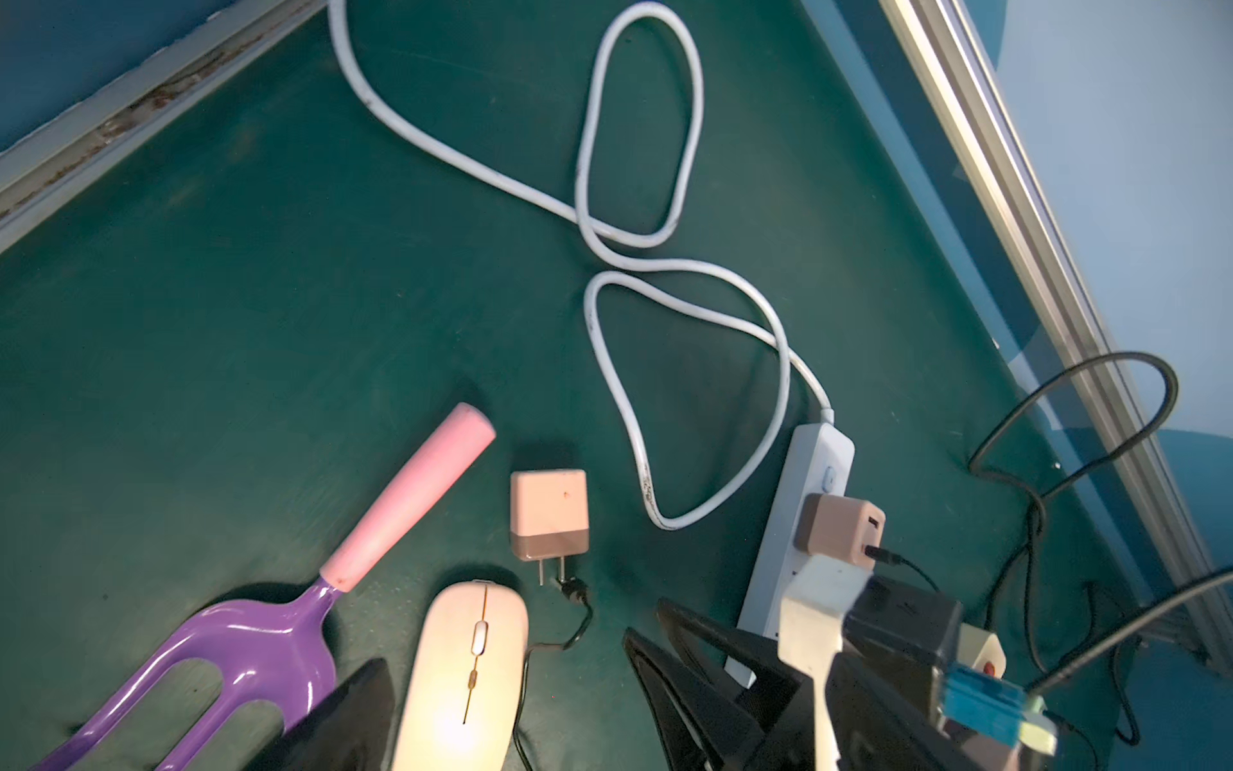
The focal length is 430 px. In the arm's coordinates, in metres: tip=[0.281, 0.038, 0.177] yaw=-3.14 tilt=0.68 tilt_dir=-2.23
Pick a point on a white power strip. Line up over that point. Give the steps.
White power strip: at (819, 451)
Going straight down, the gripper lands at: (478, 529)
Offset right in the picture ≈ 0.238 m
Offset up in the picture ≈ 0.039 m
Picture right, in the arm's axes = (cos(yaw), sin(yaw)) = (cos(-3.14), sin(-3.14)) = (-1.000, -0.002)
Picture up, in the arm's axes = (-sin(yaw), cos(yaw)) = (0.002, -1.000)
Move = offset right × picture right + offset up × picture up = 0.238 × (-1.000, -0.002) + 0.039 × (0.002, -1.000) = (-0.238, -0.039) m
New position = tip + move = (0.281, 0.038) + (-0.238, -0.039) = (0.043, -0.001) m
Length of the move = √((-0.238)² + (-0.039)²) = 0.241 m
Lined up already (within 0.02 m)? 0.241 ≥ 0.02, so no
